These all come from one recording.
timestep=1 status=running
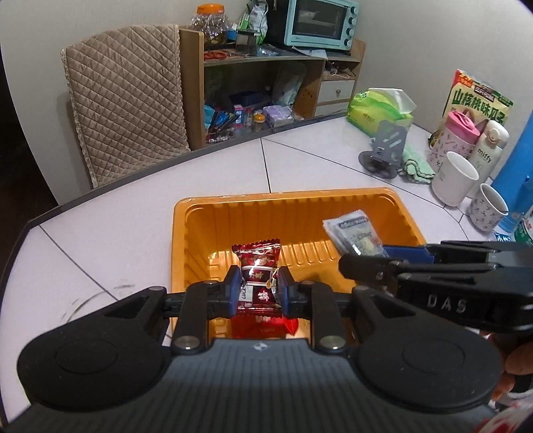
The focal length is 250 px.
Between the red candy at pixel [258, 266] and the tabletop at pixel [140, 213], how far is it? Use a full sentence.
The Euclidean distance from the tabletop at pixel [140, 213] to the red candy at pixel [258, 266] measures 24.0cm.

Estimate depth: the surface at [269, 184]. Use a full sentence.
Looking through the camera, the surface at [269, 184] is about 39.0cm away.

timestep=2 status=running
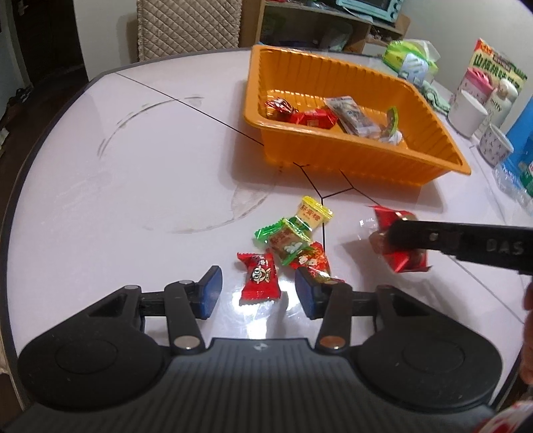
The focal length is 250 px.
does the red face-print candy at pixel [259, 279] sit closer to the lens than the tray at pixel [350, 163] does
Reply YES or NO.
YES

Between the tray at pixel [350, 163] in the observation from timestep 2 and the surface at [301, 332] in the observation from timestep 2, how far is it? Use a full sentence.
The segment joining the surface at [301, 332] in the observation from timestep 2 and the tray at pixel [350, 163] in the observation from timestep 2 has a length of 17.7cm.

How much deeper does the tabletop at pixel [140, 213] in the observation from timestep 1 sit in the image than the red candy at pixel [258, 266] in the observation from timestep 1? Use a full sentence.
Taking the red candy at pixel [258, 266] in the observation from timestep 1 as the reference, the tabletop at pixel [140, 213] in the observation from timestep 1 is farther away by 16.6cm.

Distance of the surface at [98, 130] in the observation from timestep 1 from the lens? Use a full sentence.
The surface at [98, 130] in the observation from timestep 1 has a depth from the camera of 74.4cm.

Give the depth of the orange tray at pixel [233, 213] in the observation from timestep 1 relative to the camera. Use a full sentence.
Measured from the camera, the orange tray at pixel [233, 213] in the observation from timestep 1 is 26.9cm away.

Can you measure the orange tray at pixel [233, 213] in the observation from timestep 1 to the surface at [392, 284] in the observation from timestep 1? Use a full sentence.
The actual distance between the orange tray at pixel [233, 213] in the observation from timestep 1 and the surface at [392, 284] in the observation from timestep 1 is close to 18.5cm.

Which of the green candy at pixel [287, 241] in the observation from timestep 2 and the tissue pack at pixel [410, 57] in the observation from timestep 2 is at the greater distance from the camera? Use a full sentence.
Comparing the tissue pack at pixel [410, 57] in the observation from timestep 2 and the green candy at pixel [287, 241] in the observation from timestep 2, the more distant object is the tissue pack.

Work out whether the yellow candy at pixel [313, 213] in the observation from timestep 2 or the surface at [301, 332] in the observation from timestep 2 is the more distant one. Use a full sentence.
Of the two, the yellow candy at pixel [313, 213] in the observation from timestep 2 and the surface at [301, 332] in the observation from timestep 2, the farther is the yellow candy at pixel [313, 213] in the observation from timestep 2.

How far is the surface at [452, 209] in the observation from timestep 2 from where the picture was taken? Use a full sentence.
The depth of the surface at [452, 209] in the observation from timestep 2 is 27.3cm.

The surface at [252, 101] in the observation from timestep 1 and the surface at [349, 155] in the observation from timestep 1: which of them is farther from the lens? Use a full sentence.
Of the surface at [252, 101] in the observation from timestep 1 and the surface at [349, 155] in the observation from timestep 1, the more remote from the camera is the surface at [252, 101] in the observation from timestep 1.

